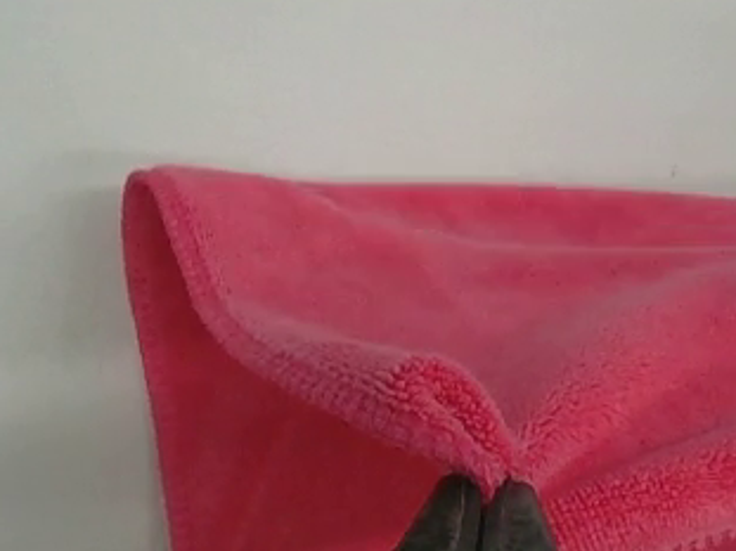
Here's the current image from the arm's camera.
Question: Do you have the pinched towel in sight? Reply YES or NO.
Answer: YES

